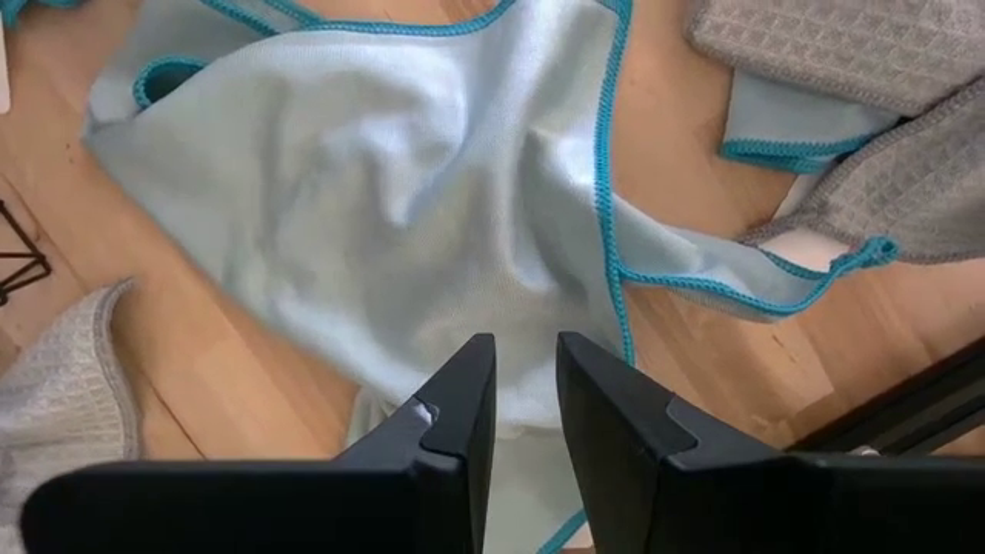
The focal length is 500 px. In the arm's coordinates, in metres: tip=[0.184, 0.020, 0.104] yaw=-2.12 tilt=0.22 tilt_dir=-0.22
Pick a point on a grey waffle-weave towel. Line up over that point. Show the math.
Grey waffle-weave towel: pixel (884, 53)
Where the gripper would land: (535, 290)
Error right in the image ≈ 0.118 m
Error up in the image ≈ 0.084 m
Image right, in the arm's axes = (cos(yaw), sin(yaw)) = (cos(-2.12), sin(-2.12)) = (-0.522, -0.853)
Image up, in the arm's axes = (-sin(yaw), cos(yaw)) = (0.853, -0.522)
Move = error right · image right + error up · image up = 0.118 · (-0.522, -0.853) + 0.084 · (0.853, -0.522) = (0.010, -0.145) m
Goal = tip + move = (0.184, 0.020) + (0.010, -0.145) = (0.194, -0.125) m
Distance to move = √(0.010² + (-0.145)²) = 0.145 m
Lined up to begin with (within 0.02 m)? 0.145 ≥ 0.02, so no
